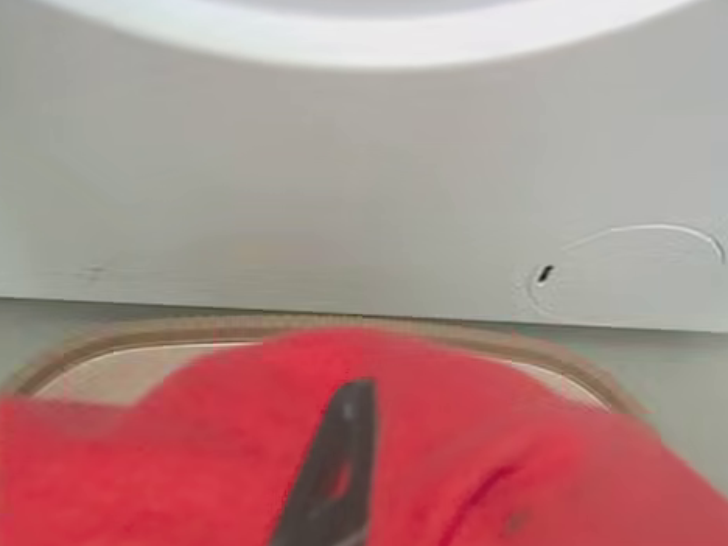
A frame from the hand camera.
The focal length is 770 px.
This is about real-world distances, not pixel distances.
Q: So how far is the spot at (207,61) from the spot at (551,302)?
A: 25.7 centimeters
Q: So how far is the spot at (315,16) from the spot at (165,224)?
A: 14.8 centimeters
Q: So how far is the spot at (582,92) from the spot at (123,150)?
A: 21.0 centimeters
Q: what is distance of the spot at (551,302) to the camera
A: 47.5 centimeters
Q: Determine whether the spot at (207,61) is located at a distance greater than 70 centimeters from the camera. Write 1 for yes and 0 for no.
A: 0
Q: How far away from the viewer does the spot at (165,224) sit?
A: 41.6 centimeters
